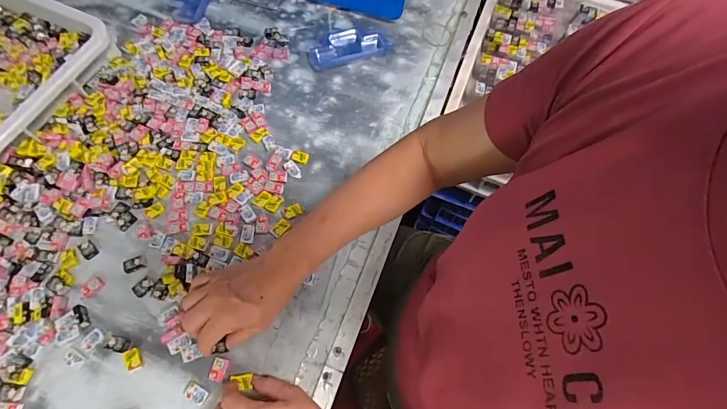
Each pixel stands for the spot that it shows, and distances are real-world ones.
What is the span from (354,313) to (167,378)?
0.237 metres

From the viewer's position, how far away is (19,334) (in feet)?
1.467

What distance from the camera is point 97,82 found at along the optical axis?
2.010ft

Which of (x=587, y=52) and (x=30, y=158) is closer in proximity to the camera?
(x=587, y=52)

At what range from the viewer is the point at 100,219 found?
51.8 cm

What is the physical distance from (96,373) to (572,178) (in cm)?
54.7

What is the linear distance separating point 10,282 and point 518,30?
946 mm

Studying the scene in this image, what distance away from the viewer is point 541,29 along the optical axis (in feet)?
2.546

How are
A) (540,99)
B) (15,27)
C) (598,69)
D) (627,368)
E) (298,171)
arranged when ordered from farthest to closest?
(15,27) > (298,171) > (540,99) > (598,69) > (627,368)

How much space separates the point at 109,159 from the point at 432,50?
563mm

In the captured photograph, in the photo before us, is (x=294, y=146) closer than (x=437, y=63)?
Yes

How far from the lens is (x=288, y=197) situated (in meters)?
0.551

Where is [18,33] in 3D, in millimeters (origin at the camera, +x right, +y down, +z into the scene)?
(-579, -287, 616)

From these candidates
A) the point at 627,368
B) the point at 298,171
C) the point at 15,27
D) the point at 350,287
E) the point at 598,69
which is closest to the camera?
the point at 627,368

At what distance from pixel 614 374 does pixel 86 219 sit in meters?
0.611

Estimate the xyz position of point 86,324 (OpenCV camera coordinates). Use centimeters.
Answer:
(-34.8, 15.0, 46.2)

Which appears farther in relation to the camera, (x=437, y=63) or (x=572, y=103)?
(x=437, y=63)

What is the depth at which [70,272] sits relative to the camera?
19.14 inches

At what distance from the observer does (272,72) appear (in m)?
0.647

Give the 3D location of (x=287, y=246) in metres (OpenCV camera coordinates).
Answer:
(-0.089, 0.049, 0.434)

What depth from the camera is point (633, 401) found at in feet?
0.627

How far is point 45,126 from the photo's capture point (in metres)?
0.566

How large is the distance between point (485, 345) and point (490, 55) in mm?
620
